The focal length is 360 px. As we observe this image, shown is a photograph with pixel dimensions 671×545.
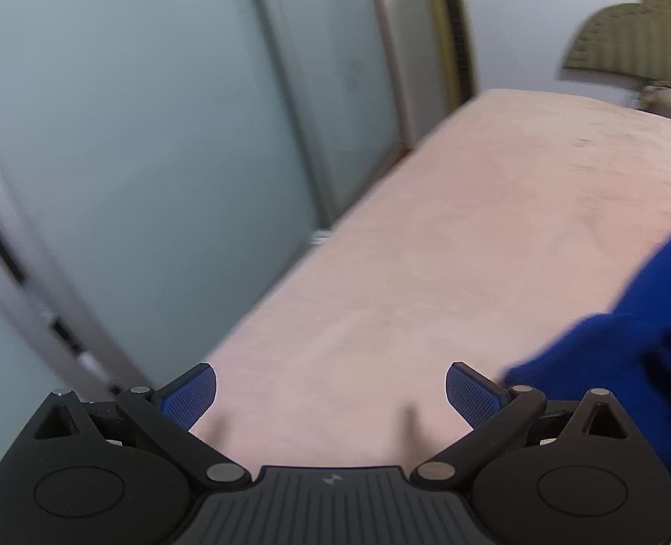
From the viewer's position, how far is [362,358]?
0.216 meters

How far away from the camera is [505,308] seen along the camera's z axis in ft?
0.720

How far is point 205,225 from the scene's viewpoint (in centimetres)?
65.2

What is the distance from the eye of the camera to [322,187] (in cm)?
93.4

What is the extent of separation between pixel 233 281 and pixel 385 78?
1086mm

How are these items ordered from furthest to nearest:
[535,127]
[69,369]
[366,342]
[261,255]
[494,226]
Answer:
[261,255], [535,127], [69,369], [494,226], [366,342]

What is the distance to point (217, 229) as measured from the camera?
68.0cm

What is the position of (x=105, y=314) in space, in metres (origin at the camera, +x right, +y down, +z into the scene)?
(-0.360, 0.064, 0.478)

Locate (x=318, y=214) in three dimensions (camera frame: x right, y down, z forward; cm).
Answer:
(-4.6, -16.0, 98.7)

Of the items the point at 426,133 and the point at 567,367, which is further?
the point at 426,133

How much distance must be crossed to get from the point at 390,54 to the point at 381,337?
148.2cm

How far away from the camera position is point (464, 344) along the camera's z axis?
0.207m

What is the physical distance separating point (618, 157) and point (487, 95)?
33.8cm

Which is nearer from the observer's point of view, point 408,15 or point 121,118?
point 121,118

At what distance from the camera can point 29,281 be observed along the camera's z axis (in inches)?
13.90

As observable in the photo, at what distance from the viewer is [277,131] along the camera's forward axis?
2.618 ft

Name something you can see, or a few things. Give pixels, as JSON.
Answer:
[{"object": "garment", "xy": [647, 354]}]

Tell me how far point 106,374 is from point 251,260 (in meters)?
0.403
